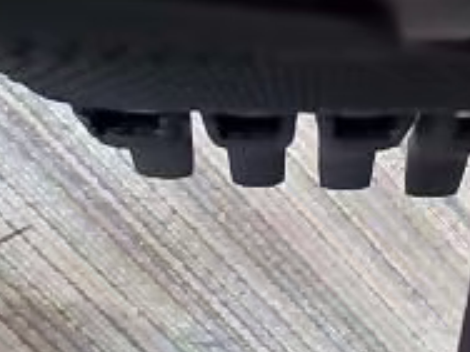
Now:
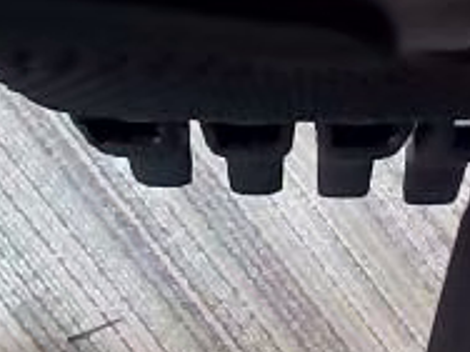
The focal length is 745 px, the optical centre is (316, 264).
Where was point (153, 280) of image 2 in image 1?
[60, 182]
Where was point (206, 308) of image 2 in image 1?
[122, 206]
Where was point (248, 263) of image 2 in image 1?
hidden
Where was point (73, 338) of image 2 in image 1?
out of view
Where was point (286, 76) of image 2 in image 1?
on the gripper
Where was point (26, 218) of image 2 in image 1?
out of view
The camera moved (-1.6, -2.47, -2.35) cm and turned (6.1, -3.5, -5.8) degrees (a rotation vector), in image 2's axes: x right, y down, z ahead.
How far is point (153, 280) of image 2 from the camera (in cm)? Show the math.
In image 1: (60, 182)
Lens distortion: small
With the camera's turn undone = (60, 182) rotated by (-6.1, 3.5, 5.8) degrees = (117, 240)
Disparity in y = 240 - 280 = -40 px
Pixels from centre = 240 - 264 = -24 px
Depth = (focal length × move down - pixels from centre × move ahead) / disparity = (745 × (-2.47) - (-24) × (-2.35)) / (-40) = (-1840.15 - 56.4) / (-40) = -1896.55 / (-40) = 47.4 cm
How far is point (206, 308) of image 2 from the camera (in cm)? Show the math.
In image 1: (122, 206)
Lens distortion: small
With the camera's turn undone = (122, 206) rotated by (-6.1, 3.5, 5.8) degrees = (173, 269)
Disparity in y = 269 - 308 = -39 px
Pixels from centre = 269 - 264 = 5 px
Depth = (focal length × move down - pixels from centre × move ahead) / disparity = (745 × (-2.47) - 5 × (-2.35)) / (-39) = (-1840.15 - (-11.75)) / (-39) = -1828.4 / (-39) = 46.9 cm
